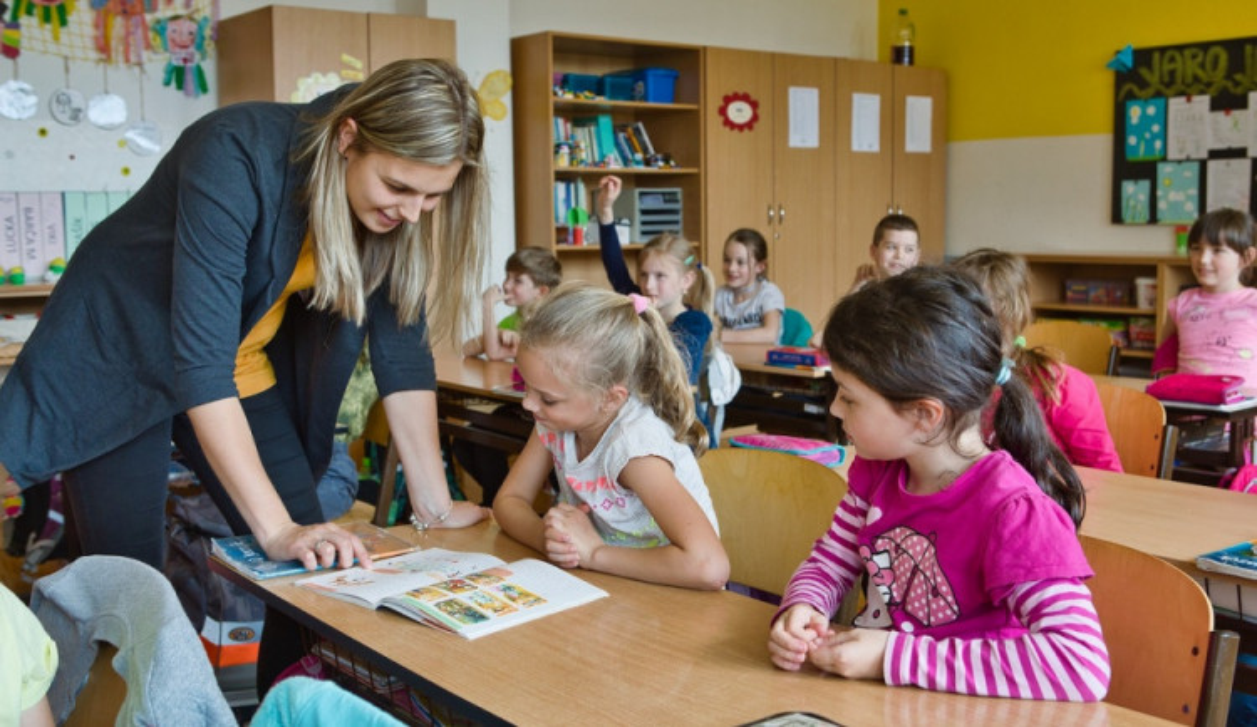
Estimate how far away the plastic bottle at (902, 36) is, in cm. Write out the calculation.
Opposite edges: (904, 7), (902, 65)
Actual size ≈ 35.8 cm
Size in pixels = √((904 − 902)² + (65 − 7)²) = 58 px
Focal length ≈ 1260 px
Depth = focal length × actual size / size in pixels = 1260 × 35.8 / 58 = 777.7 cm
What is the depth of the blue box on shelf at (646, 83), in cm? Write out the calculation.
Opposite edges: (604, 81), (677, 85)
Actual size ≈ 37.0 cm
Size in pixels = √((677 − 604)² + (85 − 81)²) = 73 px
Depth = focal length × actual size / size in pixels = 1260 × 37.0 / 73 = 638.6 cm
